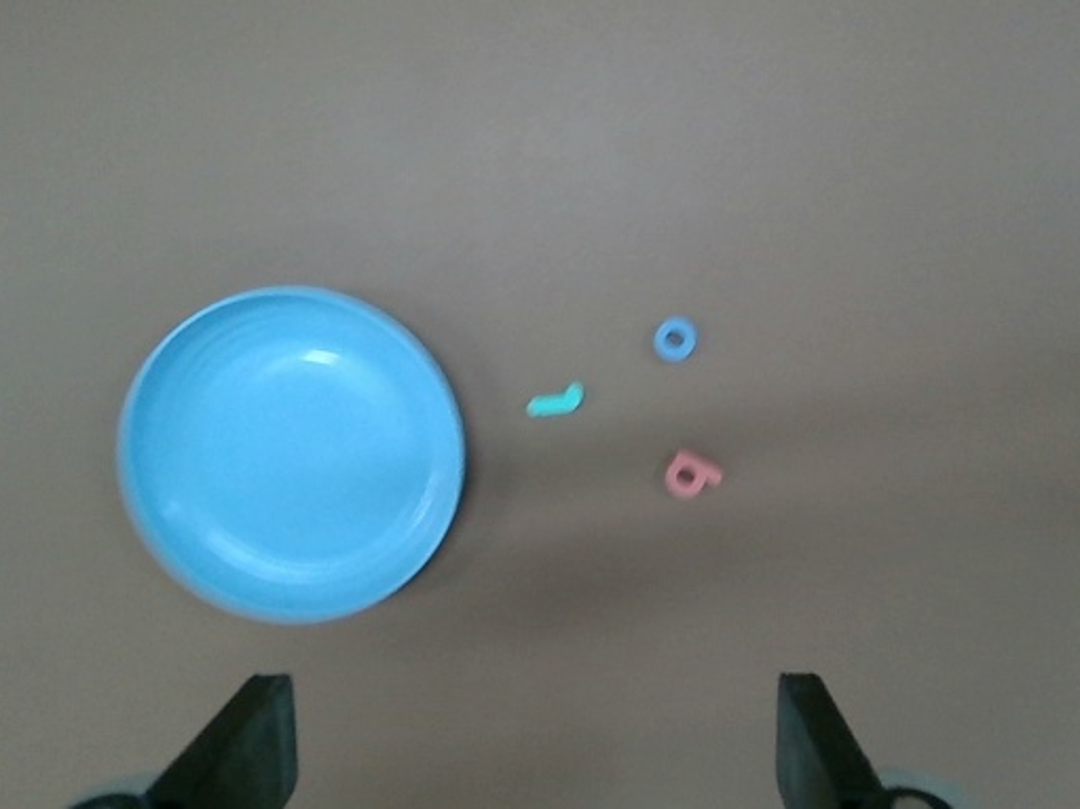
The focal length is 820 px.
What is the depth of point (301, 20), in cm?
47.4
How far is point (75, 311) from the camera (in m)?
0.487
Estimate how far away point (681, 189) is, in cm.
49.4
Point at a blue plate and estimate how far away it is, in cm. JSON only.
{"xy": [294, 444], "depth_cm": 49.5}
